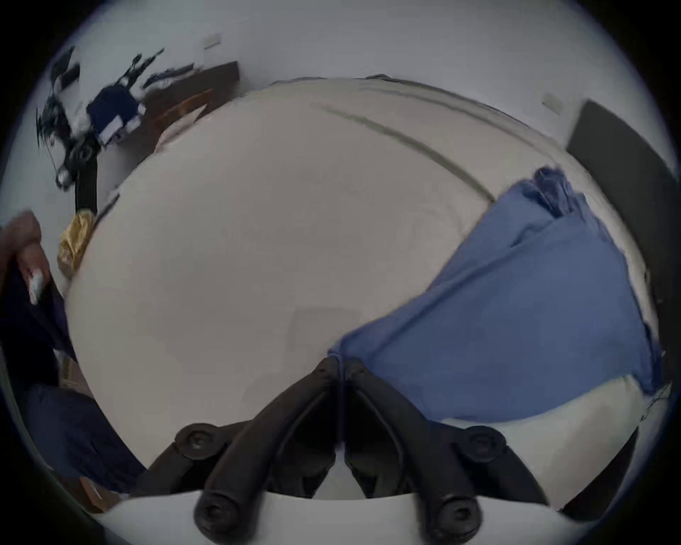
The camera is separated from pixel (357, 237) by 151 mm.
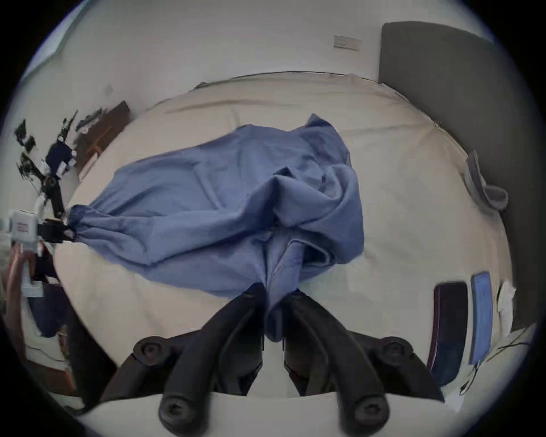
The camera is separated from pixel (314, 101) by 403 mm.
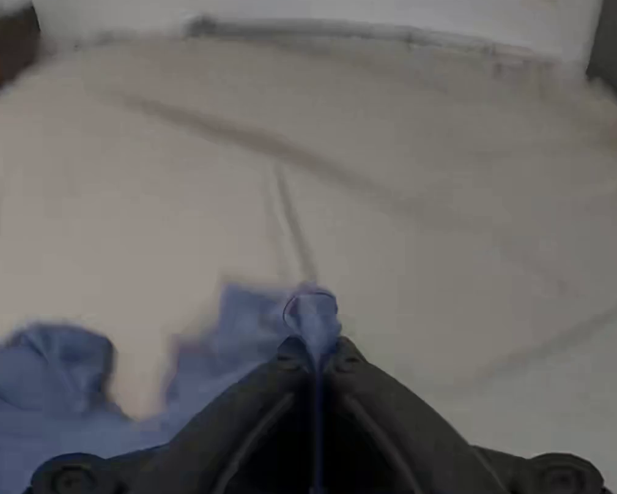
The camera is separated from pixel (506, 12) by 764 mm.
